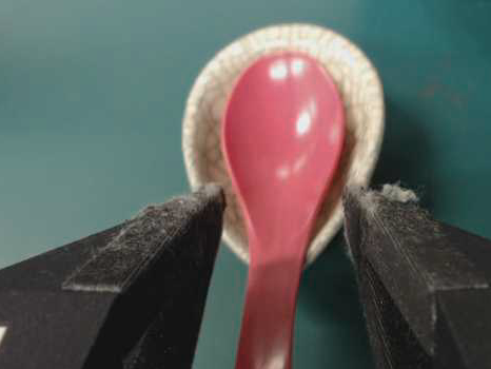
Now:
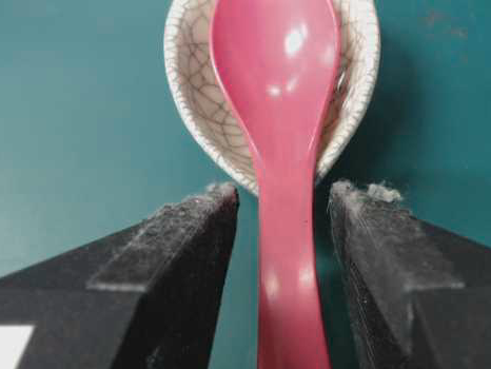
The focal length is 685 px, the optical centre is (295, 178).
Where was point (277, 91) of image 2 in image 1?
[282, 167]
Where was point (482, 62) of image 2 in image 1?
[481, 128]
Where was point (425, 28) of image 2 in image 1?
[425, 97]
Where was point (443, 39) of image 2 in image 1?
[443, 107]
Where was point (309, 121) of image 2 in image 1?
[312, 196]
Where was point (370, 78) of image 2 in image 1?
[369, 152]
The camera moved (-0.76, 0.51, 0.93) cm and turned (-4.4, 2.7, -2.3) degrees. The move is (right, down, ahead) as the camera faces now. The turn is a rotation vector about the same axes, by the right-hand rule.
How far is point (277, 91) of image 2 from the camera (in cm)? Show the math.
In image 1: (282, 167)
Lens distortion: small
With the camera's turn undone = (282, 167) rotated by (4.4, -2.7, 2.3) degrees = (251, 113)
Shift in x = 251 - 277 = -26 px
Pixels from centre = 251 - 295 = -44 px
Depth = (focal length * move right - pixels from centre * move ahead) / shift = (685 * (-0.76) - (-44) * 0.93) / (-26) = (-520.6 - (-40.92)) / (-26) = -479.68 / (-26) = 18.4 cm
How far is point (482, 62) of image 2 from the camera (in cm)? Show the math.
In image 1: (481, 128)
Lens distortion: small
With the camera's turn undone = (481, 128) rotated by (4.4, -2.7, 2.3) degrees = (451, 82)
Shift in x = 451 - 482 = -31 px
Pixels from centre = 451 - 295 = 156 px
Depth = (focal length * move right - pixels from centre * move ahead) / shift = (685 * (-0.76) - 156 * 0.93) / (-31) = (-520.6 - 145.08) / (-31) = -665.68 / (-31) = 21.5 cm
